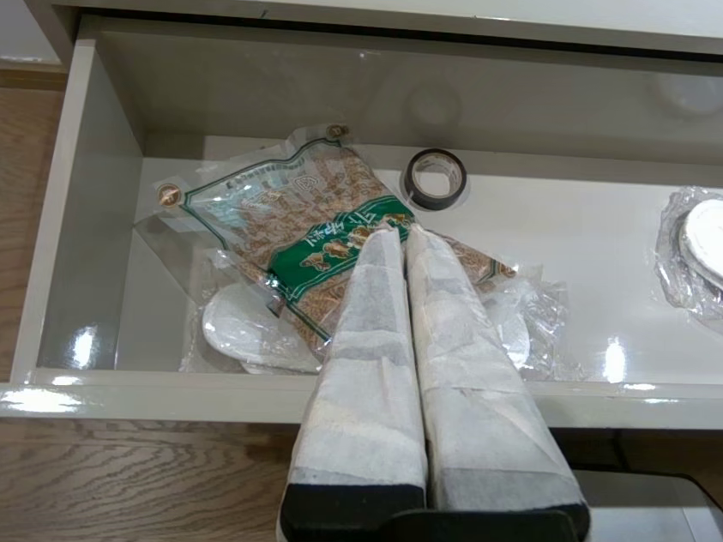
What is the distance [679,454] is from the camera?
98.2cm

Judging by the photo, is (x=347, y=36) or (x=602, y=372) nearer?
(x=347, y=36)

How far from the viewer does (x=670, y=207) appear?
0.652 m

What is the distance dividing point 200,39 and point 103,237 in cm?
19.2

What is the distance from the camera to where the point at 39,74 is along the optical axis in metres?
1.060

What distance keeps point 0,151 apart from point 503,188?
93.6 cm

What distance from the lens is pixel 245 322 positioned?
506 mm

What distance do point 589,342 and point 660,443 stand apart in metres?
0.520

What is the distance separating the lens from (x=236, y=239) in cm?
51.9

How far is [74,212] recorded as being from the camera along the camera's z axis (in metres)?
0.428

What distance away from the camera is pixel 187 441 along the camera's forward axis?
90.7cm

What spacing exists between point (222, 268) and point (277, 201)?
0.336 feet

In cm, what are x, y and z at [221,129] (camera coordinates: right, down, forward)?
(-15.2, -15.3, 60.5)

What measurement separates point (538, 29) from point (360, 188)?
0.214 m

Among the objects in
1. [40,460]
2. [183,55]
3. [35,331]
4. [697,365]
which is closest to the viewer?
[35,331]

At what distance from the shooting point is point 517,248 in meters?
0.619

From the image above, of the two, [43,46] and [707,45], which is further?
[43,46]

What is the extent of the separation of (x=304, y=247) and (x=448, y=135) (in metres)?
0.228

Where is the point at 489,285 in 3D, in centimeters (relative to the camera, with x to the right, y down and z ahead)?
(11.7, 1.3, 51.6)

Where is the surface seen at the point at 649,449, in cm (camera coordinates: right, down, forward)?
(50.3, 31.3, 97.8)

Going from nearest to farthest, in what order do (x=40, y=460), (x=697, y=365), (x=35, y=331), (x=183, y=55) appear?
(x=35, y=331) → (x=183, y=55) → (x=697, y=365) → (x=40, y=460)

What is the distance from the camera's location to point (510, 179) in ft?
2.115

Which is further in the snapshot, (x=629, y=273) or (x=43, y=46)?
(x=43, y=46)
